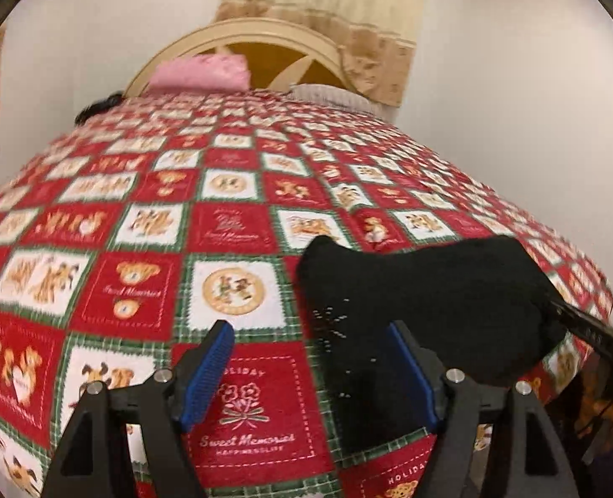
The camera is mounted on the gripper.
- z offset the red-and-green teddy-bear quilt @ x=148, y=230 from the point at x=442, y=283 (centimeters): 3.8
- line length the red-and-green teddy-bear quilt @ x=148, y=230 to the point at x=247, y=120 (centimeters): 58.0
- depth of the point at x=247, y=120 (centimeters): 68.9
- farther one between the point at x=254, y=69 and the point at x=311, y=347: point at x=254, y=69
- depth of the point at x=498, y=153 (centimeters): 128.2
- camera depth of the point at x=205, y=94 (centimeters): 109.8
